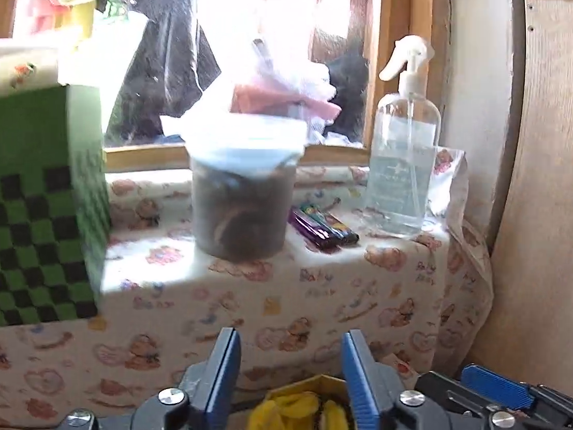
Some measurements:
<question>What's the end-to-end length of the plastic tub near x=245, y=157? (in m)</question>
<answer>0.108 metres</answer>
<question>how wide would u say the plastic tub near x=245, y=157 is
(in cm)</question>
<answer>7.6 centimetres</answer>
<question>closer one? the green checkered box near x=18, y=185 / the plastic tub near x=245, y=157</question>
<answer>The green checkered box</answer>
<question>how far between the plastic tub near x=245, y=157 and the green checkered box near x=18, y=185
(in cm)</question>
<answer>14.5 centimetres</answer>
